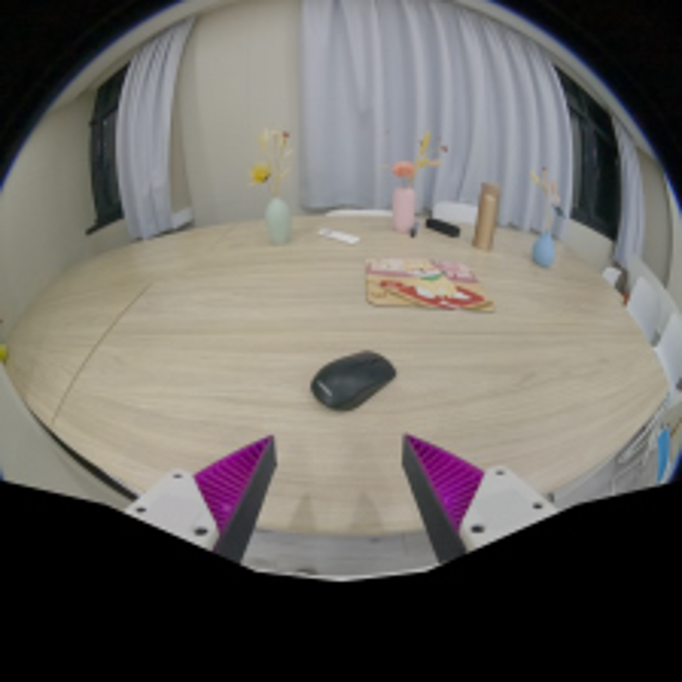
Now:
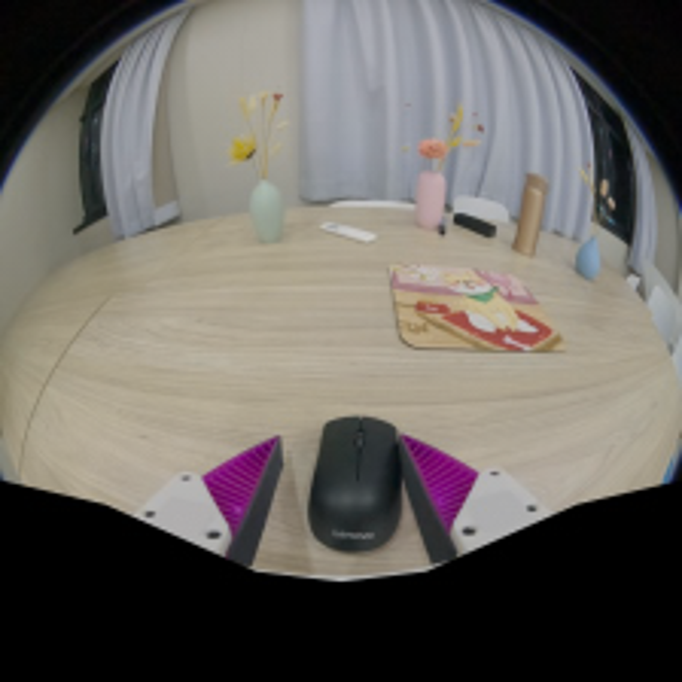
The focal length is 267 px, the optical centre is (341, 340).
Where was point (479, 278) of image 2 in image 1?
[432, 266]
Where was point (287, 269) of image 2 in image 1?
[295, 262]
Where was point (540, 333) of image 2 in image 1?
[472, 299]
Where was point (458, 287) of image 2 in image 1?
[414, 272]
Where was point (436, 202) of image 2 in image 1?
[408, 211]
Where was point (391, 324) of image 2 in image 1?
[362, 292]
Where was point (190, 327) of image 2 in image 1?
[231, 298]
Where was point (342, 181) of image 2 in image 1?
[336, 191]
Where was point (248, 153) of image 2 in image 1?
[264, 177]
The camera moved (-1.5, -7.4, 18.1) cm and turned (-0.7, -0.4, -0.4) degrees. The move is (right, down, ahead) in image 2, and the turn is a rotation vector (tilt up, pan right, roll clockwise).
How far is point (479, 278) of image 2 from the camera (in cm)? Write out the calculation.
Same point in image 1: (432, 266)
Lens distortion: too large to triangulate
Depth ≈ 40.2 cm
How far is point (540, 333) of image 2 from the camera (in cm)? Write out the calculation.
Same point in image 1: (472, 299)
Lens distortion: too large to triangulate
Depth ≈ 29.5 cm
